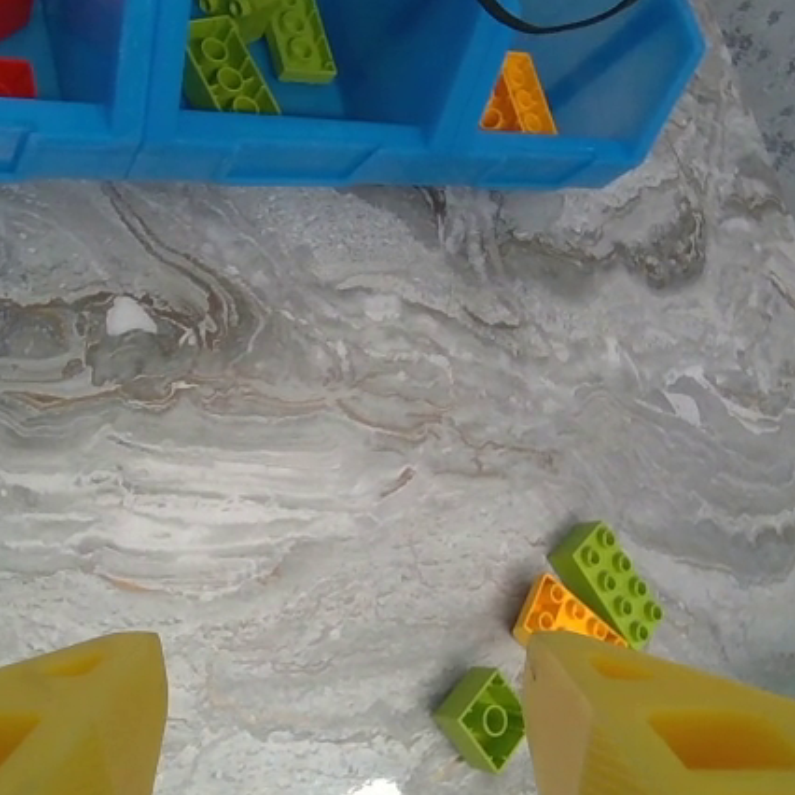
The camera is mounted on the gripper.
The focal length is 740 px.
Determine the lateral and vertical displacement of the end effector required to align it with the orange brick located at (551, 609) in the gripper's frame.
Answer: right: 10.4 centimetres and down: 17.9 centimetres
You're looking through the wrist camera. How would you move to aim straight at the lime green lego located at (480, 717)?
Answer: right: 6.1 centimetres and down: 19.4 centimetres
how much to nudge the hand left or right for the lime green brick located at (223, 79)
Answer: left: 5.8 centimetres
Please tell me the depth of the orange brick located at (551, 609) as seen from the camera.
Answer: 36.2 centimetres
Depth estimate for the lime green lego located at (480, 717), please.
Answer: 32.1 centimetres
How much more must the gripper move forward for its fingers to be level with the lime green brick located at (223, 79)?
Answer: 31.2 centimetres
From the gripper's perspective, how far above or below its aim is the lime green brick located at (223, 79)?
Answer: up: 5.8 centimetres
